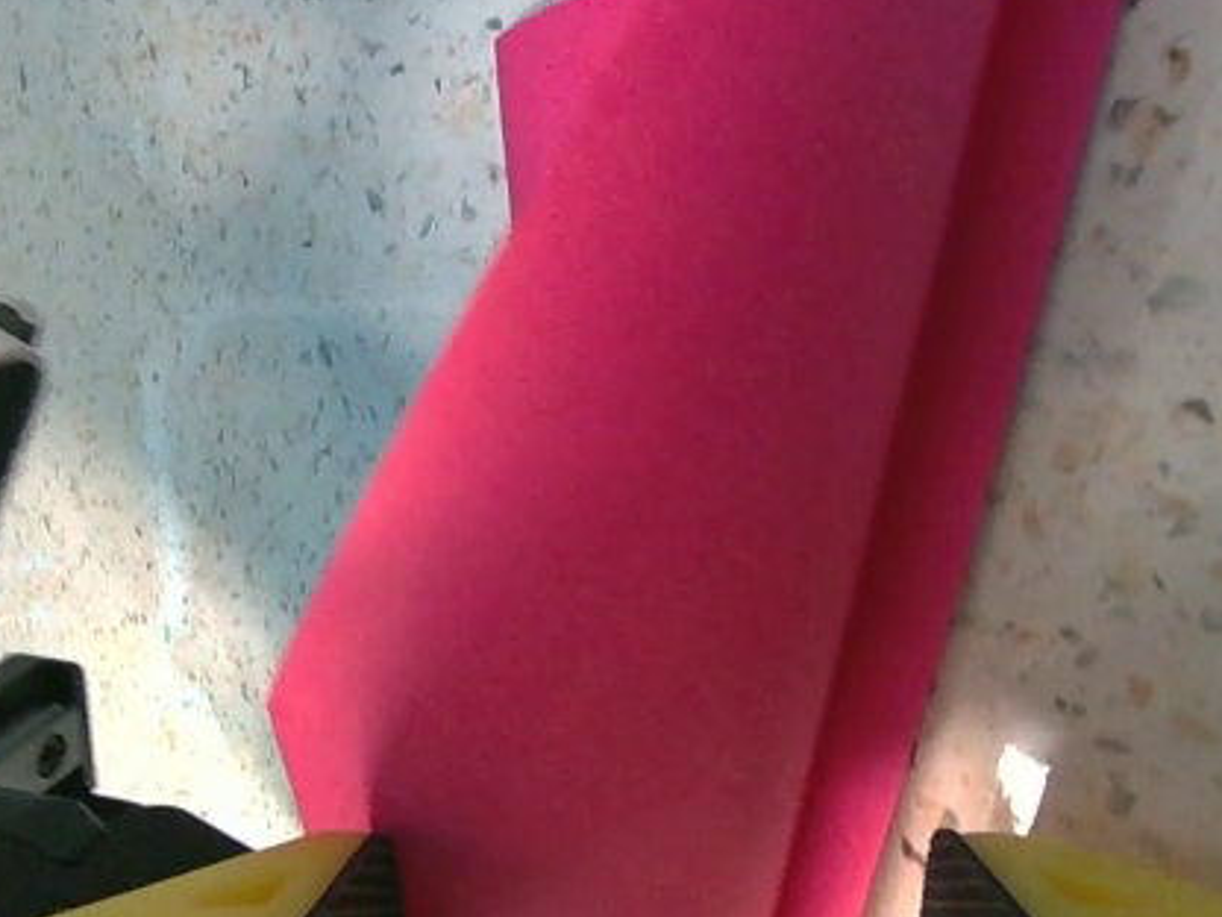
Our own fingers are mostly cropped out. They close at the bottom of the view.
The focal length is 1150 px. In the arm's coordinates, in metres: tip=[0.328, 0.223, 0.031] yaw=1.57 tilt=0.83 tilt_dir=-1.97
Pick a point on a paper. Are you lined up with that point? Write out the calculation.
Paper: at (618, 645)
Spot straight below the gripper: (680, 881)
Gap right in the picture ≈ -0.001 m
Gap up in the picture ≈ 0.021 m
Picture right, in the arm's axes = (cos(yaw), sin(yaw)) = (cos(1.57), sin(1.57)) = (0.001, 1.000)
Picture up, in the arm's axes = (-sin(yaw), cos(yaw)) = (-1.000, 0.001)
Move = gap right × picture right + gap up × picture up = -0.001 × (0.001, 1.000) + 0.021 × (-1.000, 0.001) = (-0.021, -0.001) m
Goal = tip + move = (0.328, 0.223) + (-0.021, -0.001) = (0.307, 0.222) m
Length of the move = √((-0.021)² + (-0.001)²) = 0.021 m
Lined up (within 0.02 m)? 0.021 ≥ 0.02, so no
